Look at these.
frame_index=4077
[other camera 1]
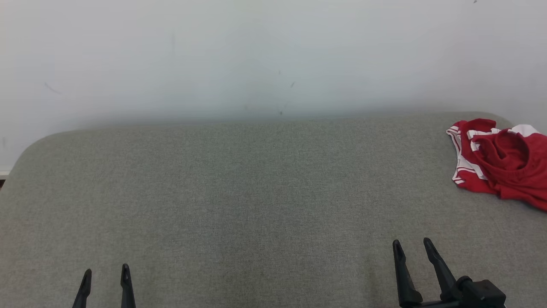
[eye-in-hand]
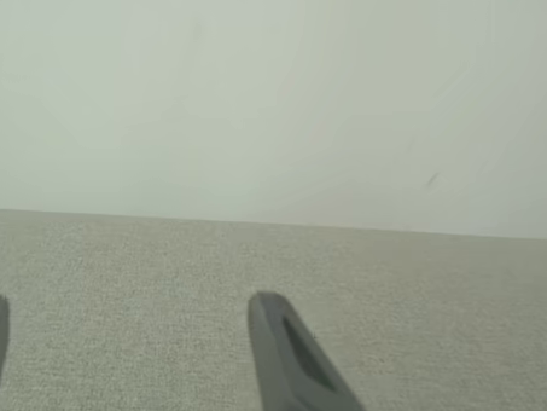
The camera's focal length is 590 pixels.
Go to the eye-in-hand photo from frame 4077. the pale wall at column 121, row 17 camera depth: 0.61 m.
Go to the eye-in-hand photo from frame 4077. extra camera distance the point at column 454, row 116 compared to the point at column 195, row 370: 0.41 m.
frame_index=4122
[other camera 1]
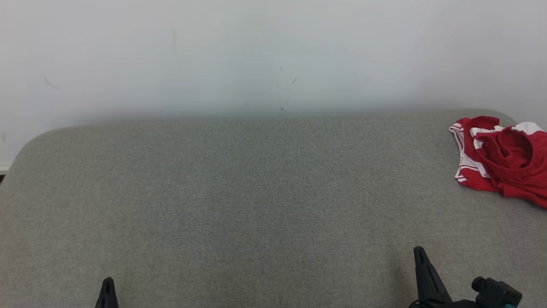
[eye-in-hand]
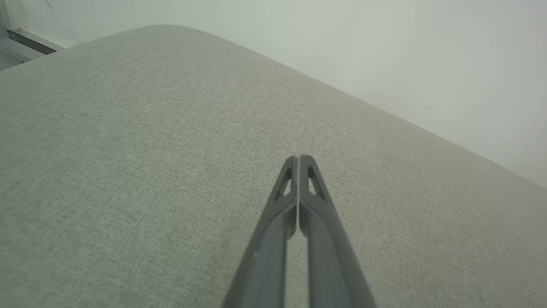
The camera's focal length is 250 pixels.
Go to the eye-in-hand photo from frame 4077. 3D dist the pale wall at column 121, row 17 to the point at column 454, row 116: 0.37 m.
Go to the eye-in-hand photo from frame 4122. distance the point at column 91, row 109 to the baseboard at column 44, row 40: 0.76 m.
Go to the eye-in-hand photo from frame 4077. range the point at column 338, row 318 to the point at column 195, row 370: 0.10 m.
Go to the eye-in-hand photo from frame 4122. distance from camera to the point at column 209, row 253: 0.18 m.
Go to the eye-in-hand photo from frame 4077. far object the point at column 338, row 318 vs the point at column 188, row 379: The point at column 338, row 318.
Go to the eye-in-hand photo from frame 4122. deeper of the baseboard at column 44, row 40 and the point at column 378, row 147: The baseboard at column 44, row 40.
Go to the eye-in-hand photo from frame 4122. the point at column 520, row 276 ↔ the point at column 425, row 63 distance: 0.49 m.
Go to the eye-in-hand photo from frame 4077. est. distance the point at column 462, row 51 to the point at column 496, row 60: 0.04 m.
